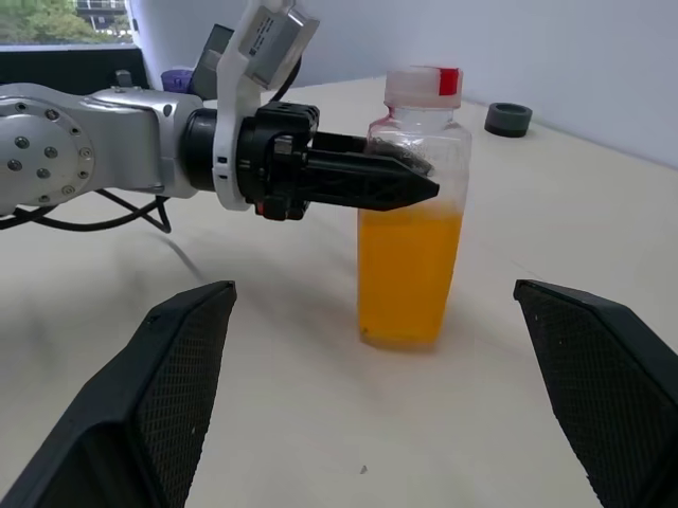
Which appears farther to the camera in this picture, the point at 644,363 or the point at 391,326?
the point at 391,326

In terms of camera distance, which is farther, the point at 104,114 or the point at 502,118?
the point at 502,118

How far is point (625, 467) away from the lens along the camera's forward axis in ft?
0.214

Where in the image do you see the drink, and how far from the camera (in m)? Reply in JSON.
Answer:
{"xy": [409, 271], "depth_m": 0.248}

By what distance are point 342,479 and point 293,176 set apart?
0.532ft

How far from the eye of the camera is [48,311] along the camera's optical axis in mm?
301

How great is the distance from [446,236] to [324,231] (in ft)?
0.589

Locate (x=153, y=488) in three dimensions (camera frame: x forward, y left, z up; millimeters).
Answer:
(61, 26, -35)

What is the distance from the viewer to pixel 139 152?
244 millimetres

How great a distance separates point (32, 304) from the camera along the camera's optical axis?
1.005 feet

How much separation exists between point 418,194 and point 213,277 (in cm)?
19.4

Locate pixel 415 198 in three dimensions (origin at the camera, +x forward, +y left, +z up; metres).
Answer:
(0.217, -0.045, 0.029)

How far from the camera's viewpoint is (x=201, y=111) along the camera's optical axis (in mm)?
253

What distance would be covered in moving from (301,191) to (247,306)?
0.393 feet

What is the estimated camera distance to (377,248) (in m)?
0.244

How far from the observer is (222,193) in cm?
24.4

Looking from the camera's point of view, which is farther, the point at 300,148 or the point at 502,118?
the point at 502,118

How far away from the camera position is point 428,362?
27.7 centimetres
